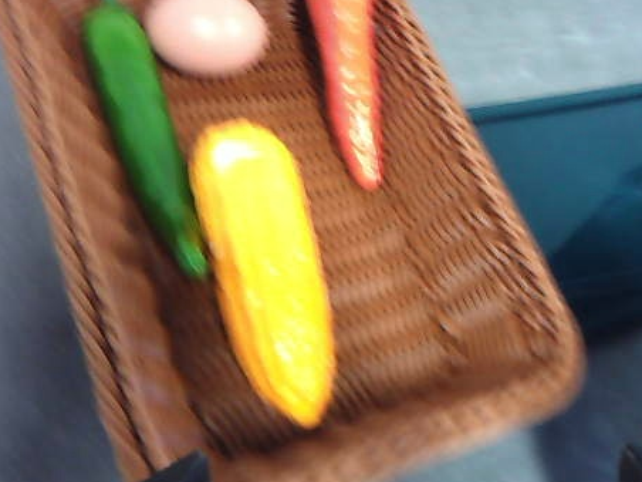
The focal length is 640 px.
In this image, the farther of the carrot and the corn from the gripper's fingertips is the carrot.
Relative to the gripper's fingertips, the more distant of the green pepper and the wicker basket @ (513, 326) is the green pepper.
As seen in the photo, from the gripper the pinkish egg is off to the left.
